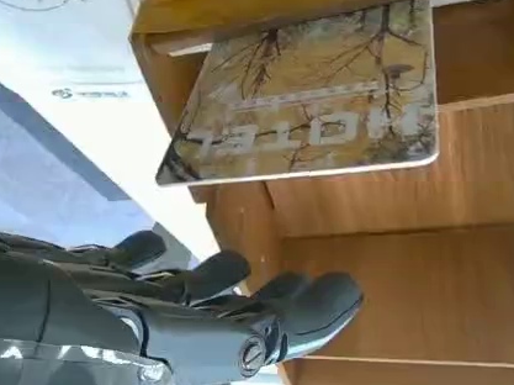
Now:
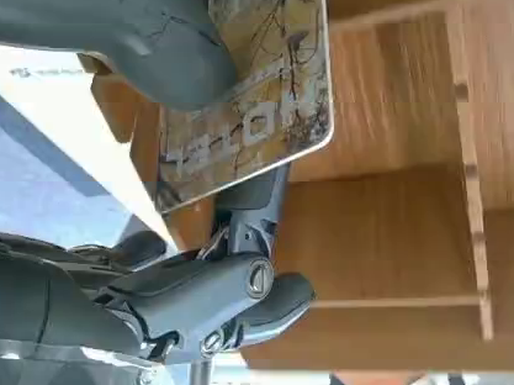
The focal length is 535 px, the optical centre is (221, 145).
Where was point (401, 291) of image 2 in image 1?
[469, 353]
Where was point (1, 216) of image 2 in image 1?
[25, 218]
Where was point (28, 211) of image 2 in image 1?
[52, 213]
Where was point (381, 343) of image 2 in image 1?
out of view
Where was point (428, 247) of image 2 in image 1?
[496, 308]
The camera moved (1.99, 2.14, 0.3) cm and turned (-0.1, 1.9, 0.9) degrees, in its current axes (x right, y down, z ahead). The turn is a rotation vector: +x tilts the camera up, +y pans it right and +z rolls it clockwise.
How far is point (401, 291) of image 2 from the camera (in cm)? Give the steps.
In image 1: (469, 353)
Lens distortion: small
Corrected for the turn = (469, 353) rotated by (0.1, -1.9, -0.9) degrees = (451, 345)
Shift in y = 345 − 291 = 54 px
Pixels from centre = 345 − 145 = 200 px
Depth = (focal length × move down − pixels from centre × move ahead) / shift = (535 × 2.14 − 200 × 0.3) / 54 = (1144.9 − 60) / 54 = 1084.9 / 54 = 20.1 cm
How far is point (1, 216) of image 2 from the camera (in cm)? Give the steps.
In image 1: (25, 218)
Lens distortion: small
Corrected for the turn = (25, 218) rotated by (0.1, -1.9, -0.9) degrees = (6, 221)
Shift in x = 6 − 1 = 5 px, too small to triangulate
Depth ≈ 240.4 cm
